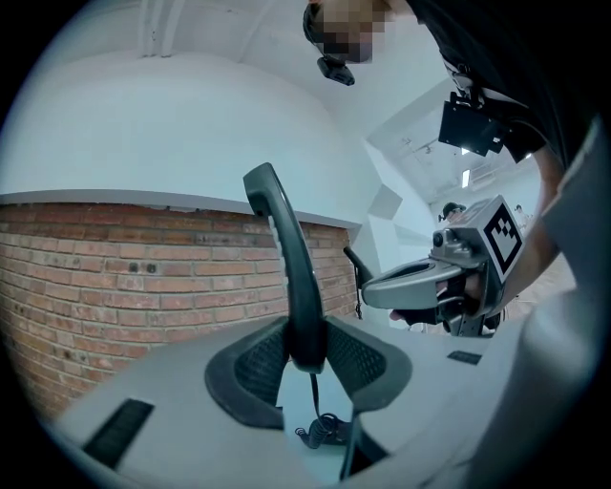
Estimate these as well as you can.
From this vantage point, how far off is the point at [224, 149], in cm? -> 48.3
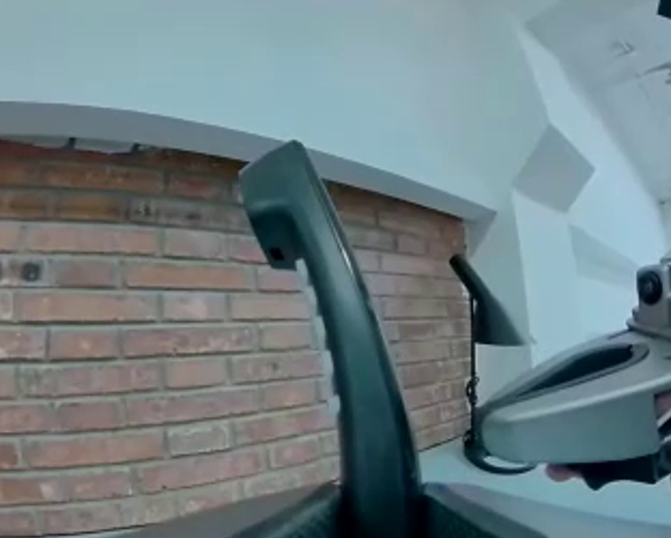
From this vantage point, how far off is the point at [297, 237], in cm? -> 12.4
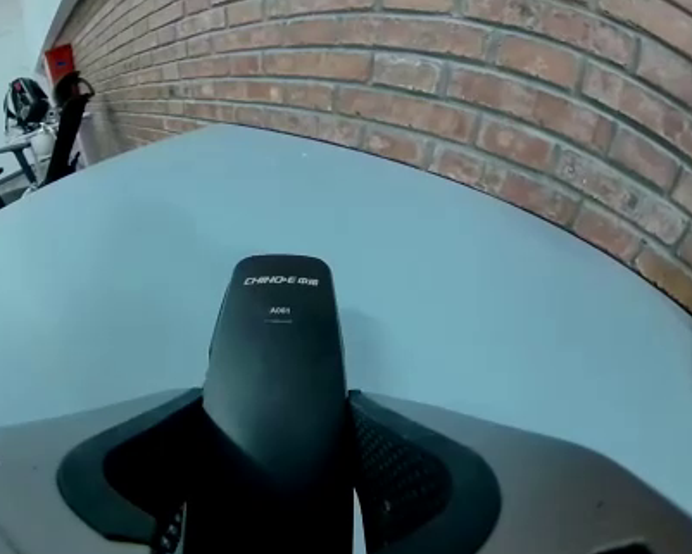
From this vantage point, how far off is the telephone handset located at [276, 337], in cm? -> 10.0
